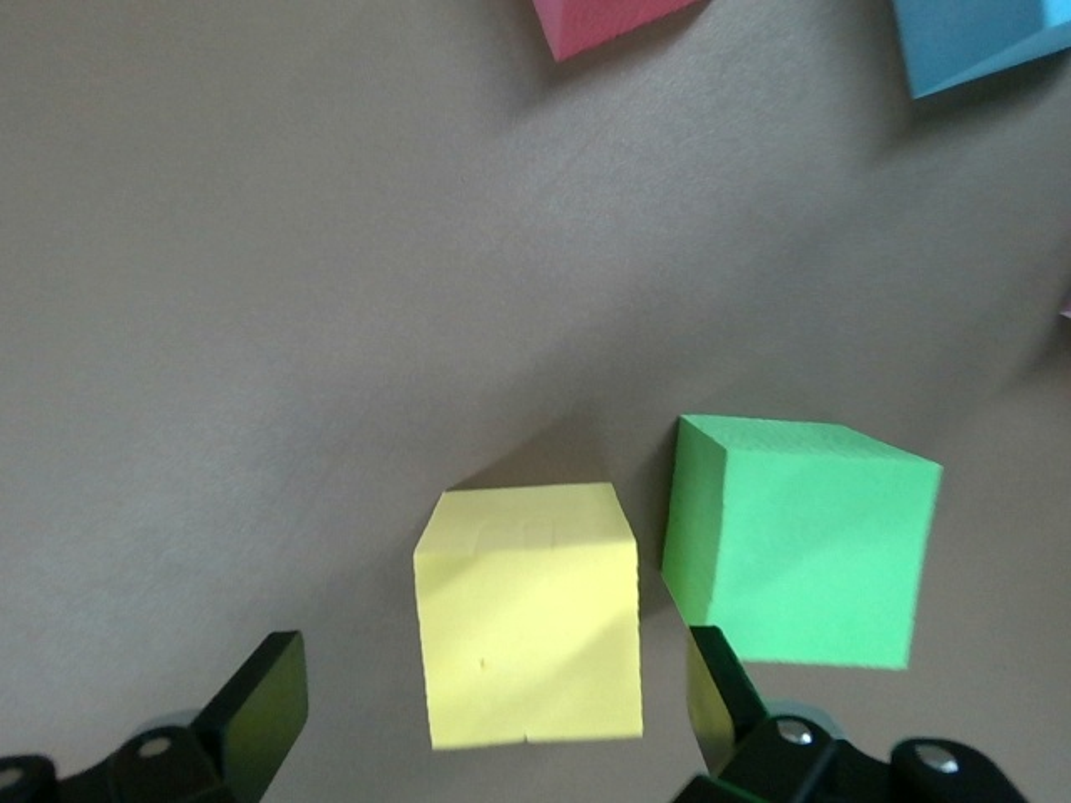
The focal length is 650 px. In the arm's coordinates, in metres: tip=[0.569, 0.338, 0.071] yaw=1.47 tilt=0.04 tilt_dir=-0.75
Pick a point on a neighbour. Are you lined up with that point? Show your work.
Neighbour: pixel (805, 537)
Spot straight below the gripper: (501, 607)
Error right in the picture ≈ 0.085 m
Error up in the picture ≈ 0.020 m
Picture right, in the arm's axes = (cos(yaw), sin(yaw)) = (cos(1.47), sin(1.47)) = (0.101, 0.995)
Picture up, in the arm's axes = (-sin(yaw), cos(yaw)) = (-0.995, 0.101)
Move = error right * picture right + error up * picture up = 0.085 * (0.101, 0.995) + 0.020 * (-0.995, 0.101) = (-0.011, 0.087) m
Target = tip + move = (0.569, 0.338) + (-0.011, 0.087) = (0.558, 0.425) m
Length of the move = sqrt((-0.011)^2 + 0.087^2) = 0.088 m
Lined up (within 0.02 m)? 0.088 >= 0.02, so no
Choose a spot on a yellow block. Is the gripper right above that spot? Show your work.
Yellow block: pixel (529, 614)
Spot straight below the gripper: (501, 607)
Error right in the picture ≈ 0.008 m
Error up in the picture ≈ -0.002 m
Picture right, in the arm's axes = (cos(yaw), sin(yaw)) = (cos(1.47), sin(1.47)) = (0.101, 0.995)
Picture up, in the arm's axes = (-sin(yaw), cos(yaw)) = (-0.995, 0.101)
Move = error right * picture right + error up * picture up = 0.008 * (0.101, 0.995) + (-0.002) * (-0.995, 0.101) = (0.003, 0.008) m
Target = tip + move = (0.569, 0.338) + (0.003, 0.008) = (0.572, 0.346) m
Length of the move = sqrt(0.003^2 + 0.008^2) = 0.009 m
Lined up (within 0.02 m)? 0.009 < 0.02, so yes
